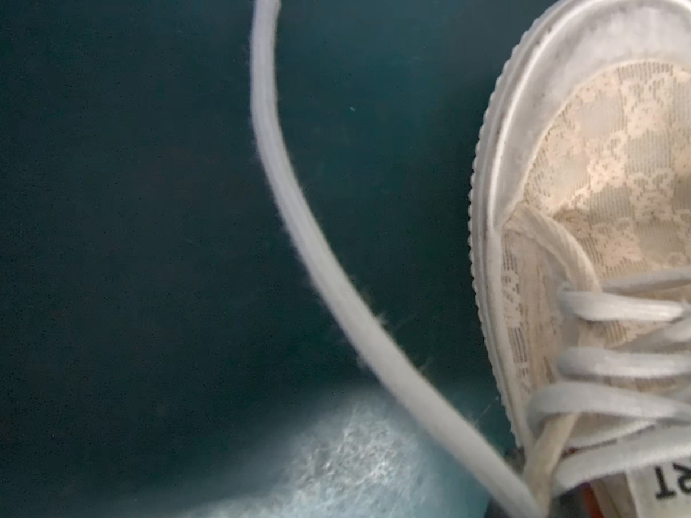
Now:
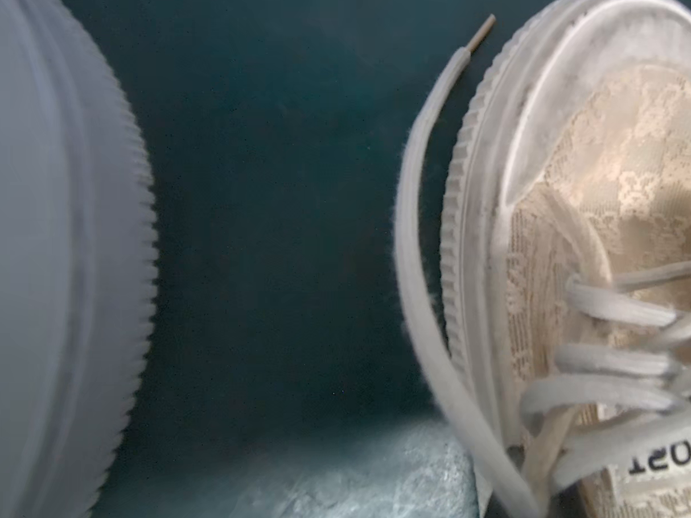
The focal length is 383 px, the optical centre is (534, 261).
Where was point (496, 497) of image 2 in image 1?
on the gripper
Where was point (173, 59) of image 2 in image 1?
out of view
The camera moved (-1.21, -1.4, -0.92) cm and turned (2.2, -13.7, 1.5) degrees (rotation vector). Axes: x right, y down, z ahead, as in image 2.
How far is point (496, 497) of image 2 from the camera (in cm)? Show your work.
In image 1: it moves with the camera, so can't triangulate
Estimated depth ≈ 7.7 cm
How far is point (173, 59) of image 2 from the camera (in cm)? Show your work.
In image 1: out of view, so can't triangulate
Estimated depth ≈ 10.7 cm
